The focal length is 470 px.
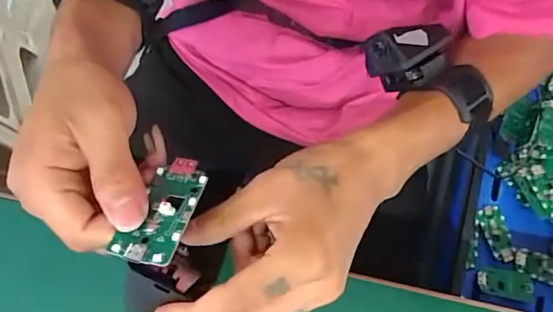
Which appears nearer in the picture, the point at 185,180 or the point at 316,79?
the point at 185,180

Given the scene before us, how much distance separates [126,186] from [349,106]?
0.973 ft

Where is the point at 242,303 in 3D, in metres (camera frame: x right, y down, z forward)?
(-0.016, 0.067, 0.218)

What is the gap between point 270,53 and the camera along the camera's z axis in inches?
17.76

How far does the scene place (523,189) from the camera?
0.560m

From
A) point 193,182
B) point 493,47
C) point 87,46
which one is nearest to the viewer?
point 193,182

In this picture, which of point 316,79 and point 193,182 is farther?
point 316,79

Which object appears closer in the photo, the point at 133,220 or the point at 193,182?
the point at 133,220

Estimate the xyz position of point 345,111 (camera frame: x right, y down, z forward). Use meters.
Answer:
(0.071, -0.046, 0.486)

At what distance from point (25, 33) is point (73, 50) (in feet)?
3.419

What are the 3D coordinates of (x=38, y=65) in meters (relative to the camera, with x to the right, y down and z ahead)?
(-0.586, -0.222, 1.165)

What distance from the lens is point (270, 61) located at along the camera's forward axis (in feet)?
1.487

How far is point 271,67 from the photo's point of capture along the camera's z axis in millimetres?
453

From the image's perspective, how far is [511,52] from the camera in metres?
0.348

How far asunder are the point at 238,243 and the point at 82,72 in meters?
0.127

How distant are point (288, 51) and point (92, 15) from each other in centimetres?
18.8

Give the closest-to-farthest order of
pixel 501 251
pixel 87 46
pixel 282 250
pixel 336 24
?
1. pixel 282 250
2. pixel 87 46
3. pixel 336 24
4. pixel 501 251

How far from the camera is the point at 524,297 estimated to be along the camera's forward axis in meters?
0.531

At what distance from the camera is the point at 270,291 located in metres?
0.219

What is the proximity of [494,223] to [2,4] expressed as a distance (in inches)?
48.01

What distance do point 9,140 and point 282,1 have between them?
0.678m

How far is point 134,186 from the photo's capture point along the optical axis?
23.7 cm

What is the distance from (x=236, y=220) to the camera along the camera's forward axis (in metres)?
0.252
